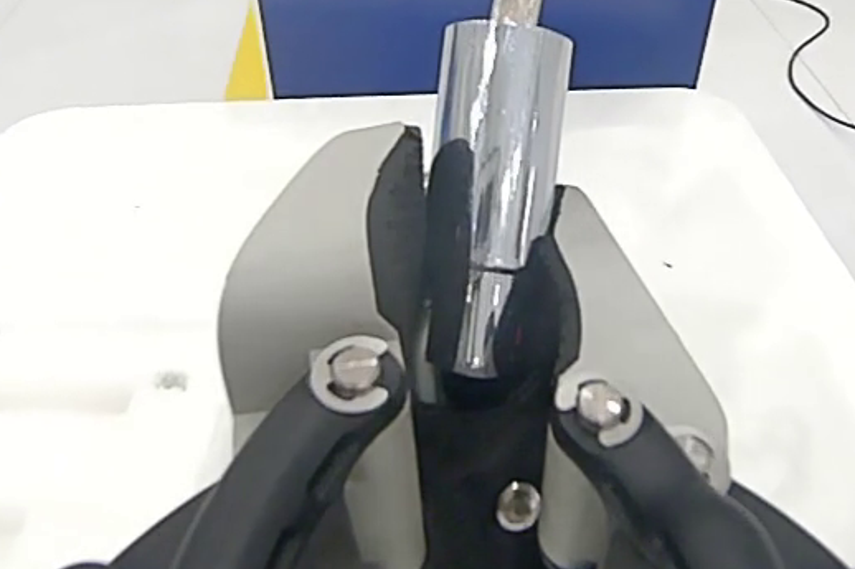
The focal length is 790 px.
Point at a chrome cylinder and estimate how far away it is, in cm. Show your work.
Position in the image: (504, 75)
Edge pixels: (471, 375), (510, 23)
Apparent size = sqrt((510 - 471)^2 + (375 - 23)^2) = 354 px
Real size: about 5.1 cm
Depth = focal length * real size / apparent size = 790 * 5.1 / 354 = 11.4 cm
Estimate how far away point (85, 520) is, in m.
0.331
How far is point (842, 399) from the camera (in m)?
0.434
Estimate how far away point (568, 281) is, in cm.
10.6
